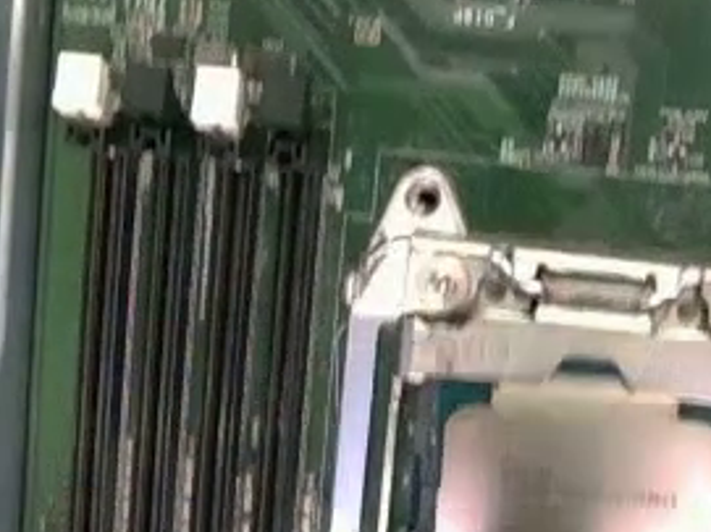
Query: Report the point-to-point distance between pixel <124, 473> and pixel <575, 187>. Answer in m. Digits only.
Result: 0.088
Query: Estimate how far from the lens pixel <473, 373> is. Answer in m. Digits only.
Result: 0.161
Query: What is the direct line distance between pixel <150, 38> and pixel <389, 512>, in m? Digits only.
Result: 0.086
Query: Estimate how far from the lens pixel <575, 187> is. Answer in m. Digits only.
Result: 0.162
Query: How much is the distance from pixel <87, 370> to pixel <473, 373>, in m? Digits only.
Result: 0.064
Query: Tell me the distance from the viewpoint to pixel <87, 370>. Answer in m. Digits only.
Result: 0.178
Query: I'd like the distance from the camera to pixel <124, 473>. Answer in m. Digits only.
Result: 0.179
